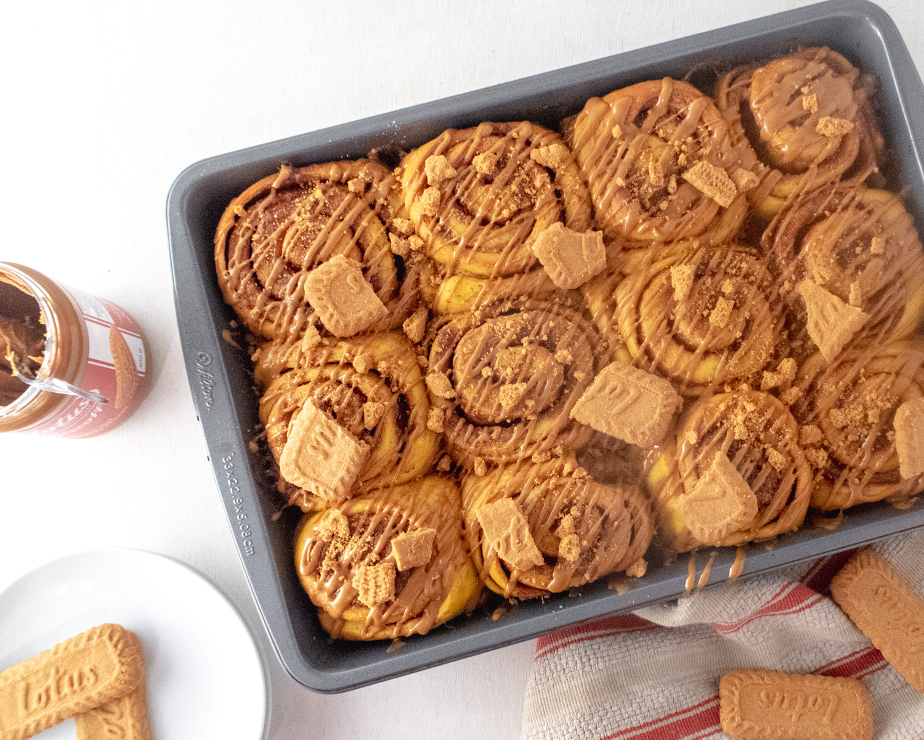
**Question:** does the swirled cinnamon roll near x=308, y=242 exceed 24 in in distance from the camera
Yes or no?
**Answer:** no

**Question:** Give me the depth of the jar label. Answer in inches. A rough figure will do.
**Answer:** 15 in

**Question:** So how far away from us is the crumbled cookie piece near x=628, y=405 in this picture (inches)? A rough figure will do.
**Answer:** 14 in

